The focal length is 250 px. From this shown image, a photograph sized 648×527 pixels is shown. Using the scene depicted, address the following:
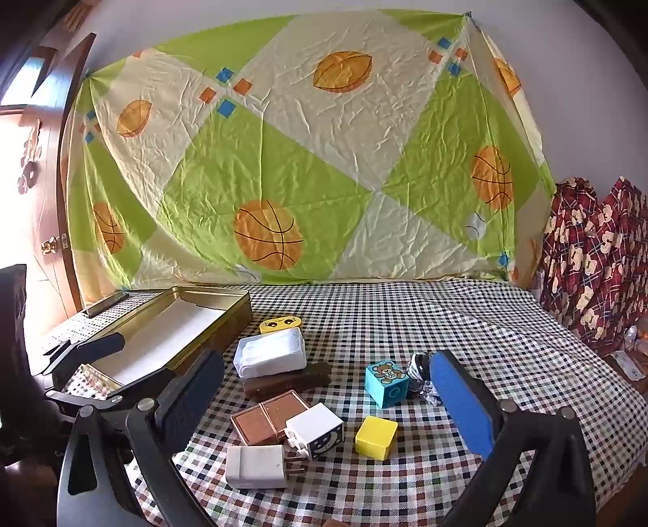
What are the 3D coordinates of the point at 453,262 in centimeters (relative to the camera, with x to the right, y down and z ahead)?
(30.1, -4.1, 53.7)

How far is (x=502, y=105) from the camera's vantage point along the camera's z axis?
41.0 centimetres

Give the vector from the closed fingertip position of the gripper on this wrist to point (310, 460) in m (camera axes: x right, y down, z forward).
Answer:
(-0.015, 0.117, 0.041)

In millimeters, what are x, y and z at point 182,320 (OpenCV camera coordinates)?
(-273, 78, 411)

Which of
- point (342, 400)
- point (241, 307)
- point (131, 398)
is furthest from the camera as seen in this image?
point (241, 307)

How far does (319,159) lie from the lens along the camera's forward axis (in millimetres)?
478

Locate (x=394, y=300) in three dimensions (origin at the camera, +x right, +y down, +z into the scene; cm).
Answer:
(13.3, 4.3, 47.6)

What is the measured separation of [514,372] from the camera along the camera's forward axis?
23.8cm

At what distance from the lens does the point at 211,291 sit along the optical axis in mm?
453

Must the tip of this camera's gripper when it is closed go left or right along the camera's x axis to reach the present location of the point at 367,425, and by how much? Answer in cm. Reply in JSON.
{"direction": "right", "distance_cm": 3.3}

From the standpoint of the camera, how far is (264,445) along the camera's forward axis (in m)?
0.18

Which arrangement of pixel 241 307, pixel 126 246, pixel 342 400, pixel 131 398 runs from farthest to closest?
pixel 126 246
pixel 241 307
pixel 342 400
pixel 131 398

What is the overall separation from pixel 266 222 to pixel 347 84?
364 mm

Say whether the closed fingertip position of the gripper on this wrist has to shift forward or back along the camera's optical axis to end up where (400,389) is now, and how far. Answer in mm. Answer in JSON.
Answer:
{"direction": "forward", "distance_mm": 100}

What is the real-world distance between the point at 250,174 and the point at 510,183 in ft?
2.05

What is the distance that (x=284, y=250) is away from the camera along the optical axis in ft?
1.76

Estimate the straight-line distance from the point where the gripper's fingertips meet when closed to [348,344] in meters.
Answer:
0.23

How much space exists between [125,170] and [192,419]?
0.72 meters

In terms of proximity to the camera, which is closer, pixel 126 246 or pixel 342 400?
pixel 342 400

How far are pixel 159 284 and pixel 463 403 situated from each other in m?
0.73

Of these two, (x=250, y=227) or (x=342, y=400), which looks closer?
(x=342, y=400)

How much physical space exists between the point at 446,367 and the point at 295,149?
50.2cm

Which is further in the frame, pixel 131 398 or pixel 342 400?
pixel 342 400

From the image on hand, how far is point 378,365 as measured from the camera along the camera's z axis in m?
0.25

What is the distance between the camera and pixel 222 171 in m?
0.48

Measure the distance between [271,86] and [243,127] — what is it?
0.375 feet

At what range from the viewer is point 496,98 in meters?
0.40
